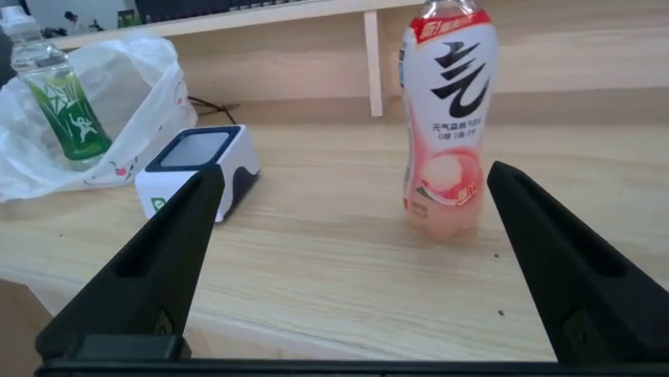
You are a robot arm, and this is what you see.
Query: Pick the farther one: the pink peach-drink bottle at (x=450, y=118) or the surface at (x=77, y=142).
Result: The surface at (x=77, y=142)
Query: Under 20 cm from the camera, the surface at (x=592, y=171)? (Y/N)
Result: N
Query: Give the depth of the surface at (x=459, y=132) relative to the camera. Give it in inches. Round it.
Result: 9 in
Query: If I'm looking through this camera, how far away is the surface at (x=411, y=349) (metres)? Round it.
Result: 0.22 m
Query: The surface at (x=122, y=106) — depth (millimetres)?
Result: 656 mm
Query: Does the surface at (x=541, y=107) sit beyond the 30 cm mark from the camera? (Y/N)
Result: Y
